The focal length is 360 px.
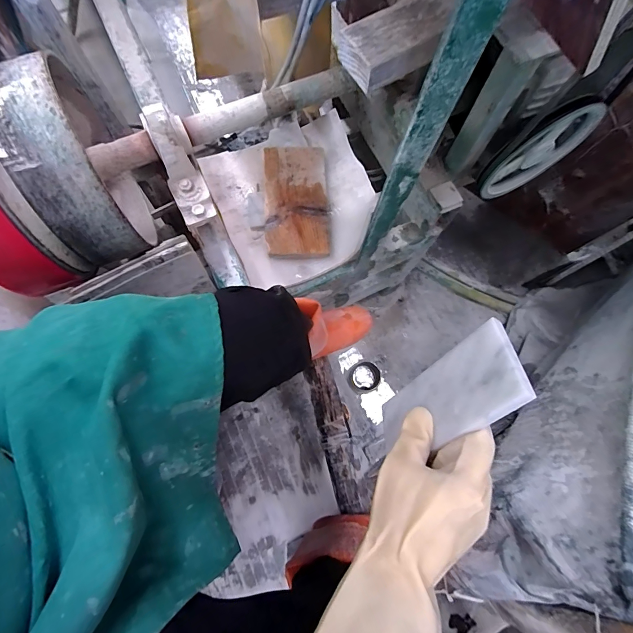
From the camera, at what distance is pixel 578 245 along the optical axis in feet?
3.633

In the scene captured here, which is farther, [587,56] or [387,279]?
[387,279]

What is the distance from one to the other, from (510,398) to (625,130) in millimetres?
864

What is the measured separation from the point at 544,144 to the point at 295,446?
874 millimetres

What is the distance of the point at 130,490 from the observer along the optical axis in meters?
0.281

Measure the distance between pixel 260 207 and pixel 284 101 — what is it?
216mm

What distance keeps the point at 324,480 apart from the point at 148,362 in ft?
2.630

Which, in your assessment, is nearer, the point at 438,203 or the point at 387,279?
the point at 438,203

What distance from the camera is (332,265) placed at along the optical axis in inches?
27.93

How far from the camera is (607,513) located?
45.1cm

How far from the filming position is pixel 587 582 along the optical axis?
409 millimetres

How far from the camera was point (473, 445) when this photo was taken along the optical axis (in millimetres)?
260

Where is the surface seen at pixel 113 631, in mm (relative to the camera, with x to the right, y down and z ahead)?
(-159, 247, 284)

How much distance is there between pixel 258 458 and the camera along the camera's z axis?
988 mm

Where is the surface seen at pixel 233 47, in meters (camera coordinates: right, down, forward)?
(-0.209, -0.676, 0.912)

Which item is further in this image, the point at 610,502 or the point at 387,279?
the point at 387,279

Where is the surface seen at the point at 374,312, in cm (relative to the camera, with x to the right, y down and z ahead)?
(17.9, -1.3, 111.3)

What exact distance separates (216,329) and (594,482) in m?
0.548

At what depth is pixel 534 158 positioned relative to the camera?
2.031 ft

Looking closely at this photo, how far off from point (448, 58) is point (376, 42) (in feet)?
0.471

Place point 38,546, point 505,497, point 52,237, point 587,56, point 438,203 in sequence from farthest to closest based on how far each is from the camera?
point 438,203
point 505,497
point 52,237
point 587,56
point 38,546

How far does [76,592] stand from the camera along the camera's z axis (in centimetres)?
25.2

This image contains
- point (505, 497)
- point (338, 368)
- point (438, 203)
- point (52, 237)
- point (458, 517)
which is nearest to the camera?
point (458, 517)
